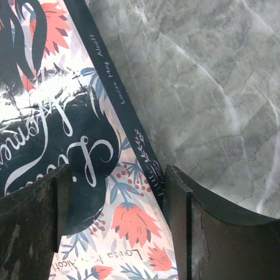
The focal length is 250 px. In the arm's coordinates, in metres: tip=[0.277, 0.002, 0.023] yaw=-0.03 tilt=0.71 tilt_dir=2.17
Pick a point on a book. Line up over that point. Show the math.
Book: at (46, 117)
Going straight down, the gripper lands at: (118, 170)
Gap right in the image ≈ -0.043 m
Gap up in the image ≈ 0.030 m
Image right, in the arm's axes = (cos(yaw), sin(yaw)) = (cos(-0.03), sin(-0.03)) = (1.000, -0.030)
Image up, in the arm's axes = (-sin(yaw), cos(yaw)) = (0.030, 1.000)
Move = gap right * image right + gap up * image up = -0.043 * (1.000, -0.030) + 0.030 * (0.030, 1.000) = (-0.042, 0.031) m
New position = tip + move = (0.277, 0.002) + (-0.042, 0.031) = (0.235, 0.033) m
Distance to move = sqrt((-0.042)^2 + 0.031^2) = 0.052 m
Lined up before moving (within 0.02 m)? 0.052 >= 0.02, so no
